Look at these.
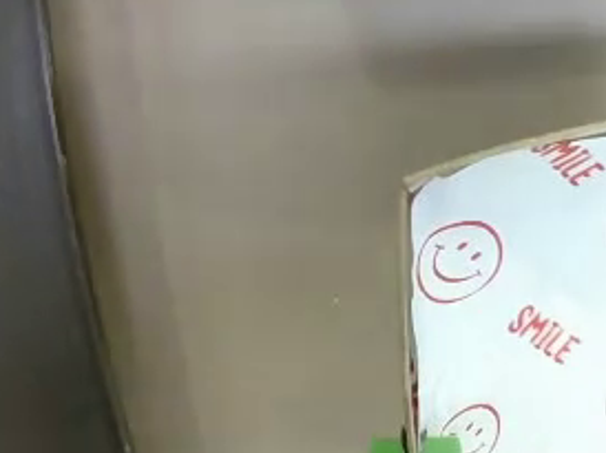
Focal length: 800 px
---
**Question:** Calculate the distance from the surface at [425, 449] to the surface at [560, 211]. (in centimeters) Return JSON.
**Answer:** {"answer_cm": 5.0}

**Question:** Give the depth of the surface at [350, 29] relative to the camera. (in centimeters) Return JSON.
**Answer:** {"answer_cm": 25.3}

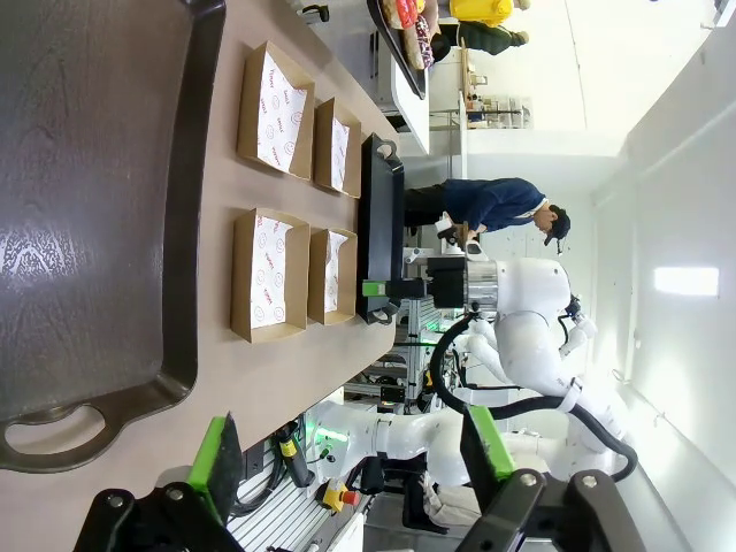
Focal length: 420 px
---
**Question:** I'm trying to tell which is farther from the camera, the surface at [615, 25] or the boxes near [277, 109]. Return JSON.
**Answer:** {"answer": "surface at [615, 25]"}

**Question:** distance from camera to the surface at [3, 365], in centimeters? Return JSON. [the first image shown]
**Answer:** {"answer_cm": 29.4}

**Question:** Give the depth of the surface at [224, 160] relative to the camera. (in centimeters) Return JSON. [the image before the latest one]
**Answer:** {"answer_cm": 26.8}

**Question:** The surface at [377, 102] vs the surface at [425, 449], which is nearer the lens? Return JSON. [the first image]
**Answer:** {"answer": "surface at [425, 449]"}

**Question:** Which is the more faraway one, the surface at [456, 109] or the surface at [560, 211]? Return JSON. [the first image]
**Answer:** {"answer": "surface at [456, 109]"}

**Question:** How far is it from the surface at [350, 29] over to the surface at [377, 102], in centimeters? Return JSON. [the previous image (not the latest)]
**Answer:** {"answer_cm": 2.5}

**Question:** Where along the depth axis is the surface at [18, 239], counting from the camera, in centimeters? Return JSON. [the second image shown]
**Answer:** {"answer_cm": 19.3}

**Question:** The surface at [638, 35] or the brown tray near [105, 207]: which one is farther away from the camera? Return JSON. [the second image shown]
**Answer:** {"answer": "surface at [638, 35]"}

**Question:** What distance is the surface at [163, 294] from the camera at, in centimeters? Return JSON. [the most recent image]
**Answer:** {"answer_cm": 32.9}

